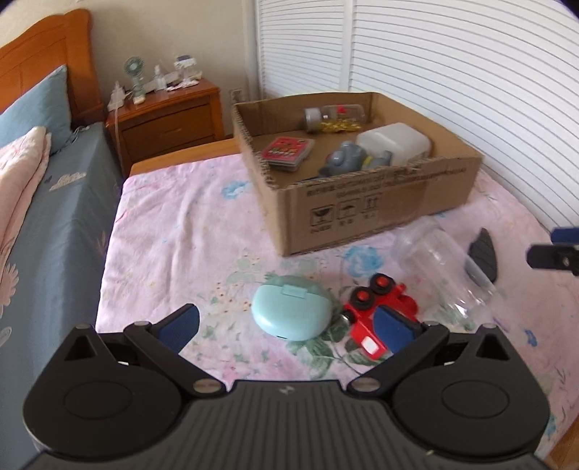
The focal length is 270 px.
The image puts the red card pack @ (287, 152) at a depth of 32.4cm.
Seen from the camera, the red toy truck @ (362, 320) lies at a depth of 17.3cm.
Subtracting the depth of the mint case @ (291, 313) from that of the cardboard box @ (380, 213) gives 5.8cm.
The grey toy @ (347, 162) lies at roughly 26.9cm from the camera.
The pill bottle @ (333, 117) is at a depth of 38.2cm.
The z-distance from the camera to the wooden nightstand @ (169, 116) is 91.8cm.
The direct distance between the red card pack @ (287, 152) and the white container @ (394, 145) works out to 13.1cm.
